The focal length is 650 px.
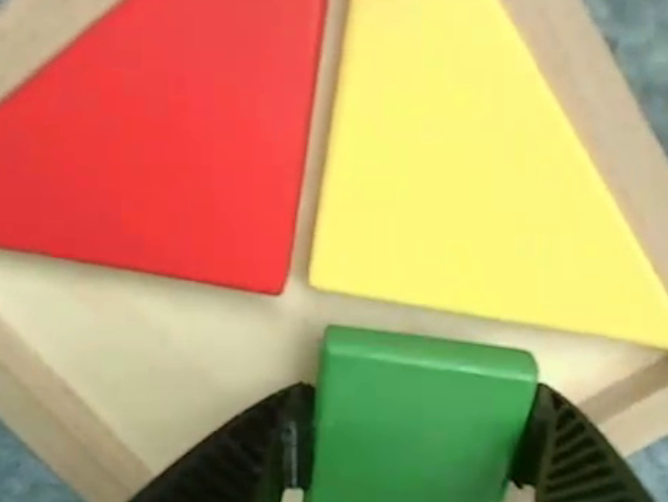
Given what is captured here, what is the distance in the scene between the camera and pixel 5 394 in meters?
0.121

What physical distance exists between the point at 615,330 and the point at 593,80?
1.65 inches

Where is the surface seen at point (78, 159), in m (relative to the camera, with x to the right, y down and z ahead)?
(-0.040, -0.014, 0.106)

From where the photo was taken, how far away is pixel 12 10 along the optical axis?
9.9 centimetres

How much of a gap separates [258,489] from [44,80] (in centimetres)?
6.9

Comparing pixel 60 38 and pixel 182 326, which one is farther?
pixel 182 326

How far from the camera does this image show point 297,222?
113mm

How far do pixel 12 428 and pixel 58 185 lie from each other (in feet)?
0.160

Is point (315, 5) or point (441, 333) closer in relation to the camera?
point (315, 5)

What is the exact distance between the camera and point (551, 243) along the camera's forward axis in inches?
4.13

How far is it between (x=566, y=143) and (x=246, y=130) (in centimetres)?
4.9

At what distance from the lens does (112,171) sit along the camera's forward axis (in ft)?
0.347

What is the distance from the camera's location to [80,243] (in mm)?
110

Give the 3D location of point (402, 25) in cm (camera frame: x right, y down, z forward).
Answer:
(1.0, -3.3, 9.6)

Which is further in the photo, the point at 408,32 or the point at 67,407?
the point at 67,407

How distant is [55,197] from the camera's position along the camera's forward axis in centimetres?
10.8

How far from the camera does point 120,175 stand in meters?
0.106

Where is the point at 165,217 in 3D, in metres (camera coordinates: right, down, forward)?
(-0.027, -0.005, 0.107)

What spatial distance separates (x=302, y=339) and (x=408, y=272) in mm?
26

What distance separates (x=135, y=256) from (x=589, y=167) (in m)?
0.074

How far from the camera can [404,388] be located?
10.3cm
